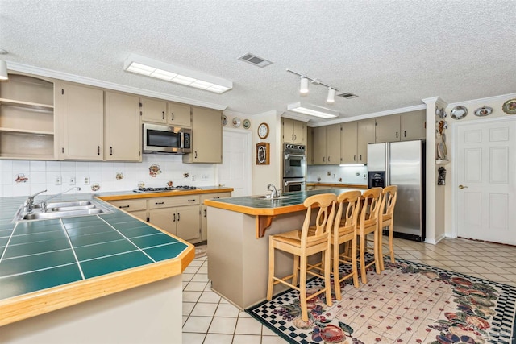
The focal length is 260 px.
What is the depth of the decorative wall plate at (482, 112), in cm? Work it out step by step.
Edge pixels: (473, 112), (493, 110)
Actual span ≈ 31.3 cm
Span in the image = √((493 - 473)² + (112 - 110)²) = 20 px
Distance = focal length · actual span / span in the image = 260 · 31.3 / 20 = 406.9 cm
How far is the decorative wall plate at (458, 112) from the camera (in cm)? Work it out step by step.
Edge pixels: (449, 112), (467, 112)
Actual span ≈ 30.3 cm
Span in the image = 467 - 449 = 18 px
Distance = focal length · actual span / span in the image = 260 · 30.3 / 18 = 437.7 cm
